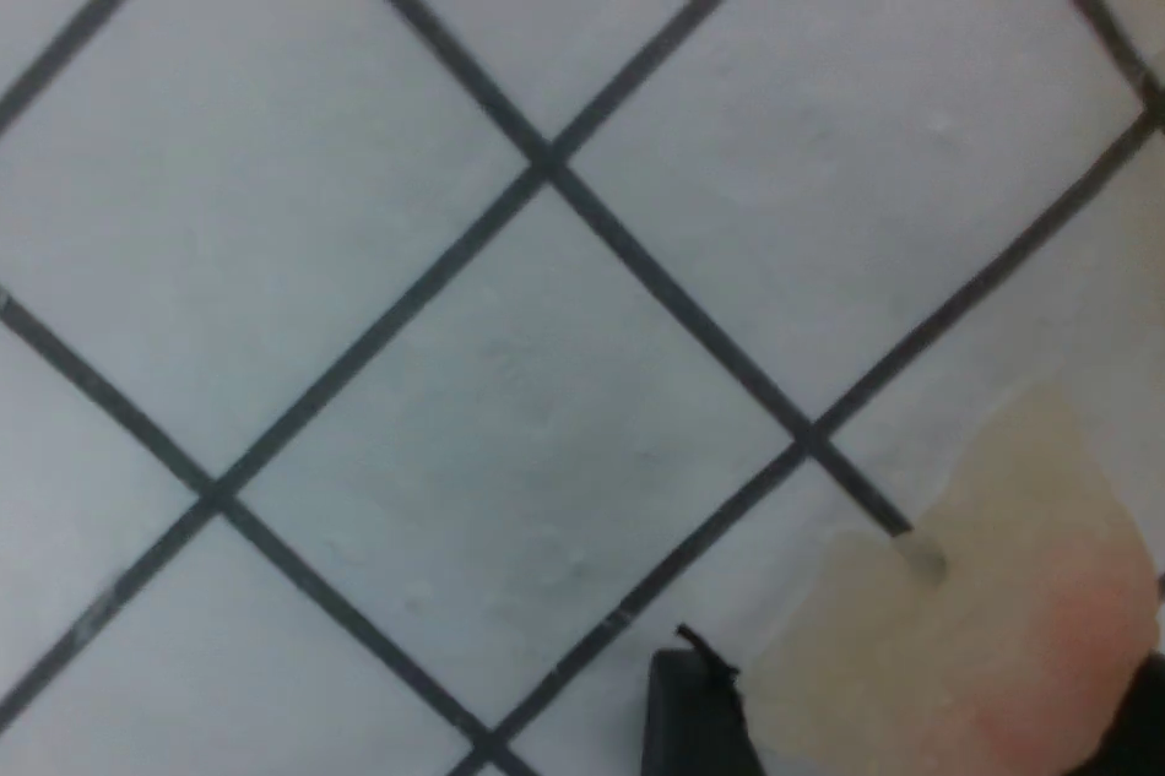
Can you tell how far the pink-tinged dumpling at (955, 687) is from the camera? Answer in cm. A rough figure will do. 12 cm
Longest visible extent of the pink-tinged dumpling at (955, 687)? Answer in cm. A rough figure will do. 4 cm
